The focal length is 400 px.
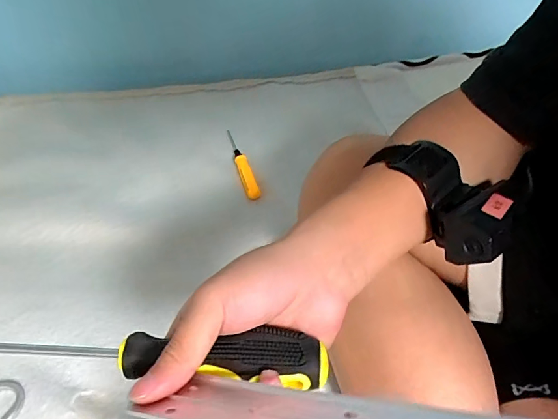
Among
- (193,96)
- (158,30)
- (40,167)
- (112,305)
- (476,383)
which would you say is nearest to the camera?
(476,383)

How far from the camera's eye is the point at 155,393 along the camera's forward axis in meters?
0.18

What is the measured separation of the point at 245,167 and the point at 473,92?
10.53 inches

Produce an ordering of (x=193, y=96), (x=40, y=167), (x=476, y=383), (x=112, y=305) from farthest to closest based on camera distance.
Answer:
(x=193, y=96)
(x=40, y=167)
(x=112, y=305)
(x=476, y=383)

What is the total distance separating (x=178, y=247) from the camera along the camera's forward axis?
0.44 m

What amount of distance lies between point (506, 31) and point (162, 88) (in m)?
0.55

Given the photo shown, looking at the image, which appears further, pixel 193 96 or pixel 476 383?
pixel 193 96

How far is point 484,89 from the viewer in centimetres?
32.3

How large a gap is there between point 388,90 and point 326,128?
0.378 ft

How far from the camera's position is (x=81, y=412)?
1.048 feet

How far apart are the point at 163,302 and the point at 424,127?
0.29 metres

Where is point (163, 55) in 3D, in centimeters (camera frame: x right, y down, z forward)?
(-15.1, -20.1, 52.3)

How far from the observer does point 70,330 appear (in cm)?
38.1

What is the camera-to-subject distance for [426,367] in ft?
0.95

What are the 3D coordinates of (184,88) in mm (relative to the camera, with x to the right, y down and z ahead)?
(-144, -183, 608)

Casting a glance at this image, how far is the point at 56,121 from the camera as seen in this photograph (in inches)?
21.67

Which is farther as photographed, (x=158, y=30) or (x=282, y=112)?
(x=282, y=112)

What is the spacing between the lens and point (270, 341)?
204mm

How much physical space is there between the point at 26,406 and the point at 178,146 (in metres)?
0.34

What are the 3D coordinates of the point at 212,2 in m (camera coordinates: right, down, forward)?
(-0.068, -0.211, 0.411)

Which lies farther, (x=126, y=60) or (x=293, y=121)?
(x=293, y=121)

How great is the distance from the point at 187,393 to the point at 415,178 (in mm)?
192

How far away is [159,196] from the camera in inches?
19.02
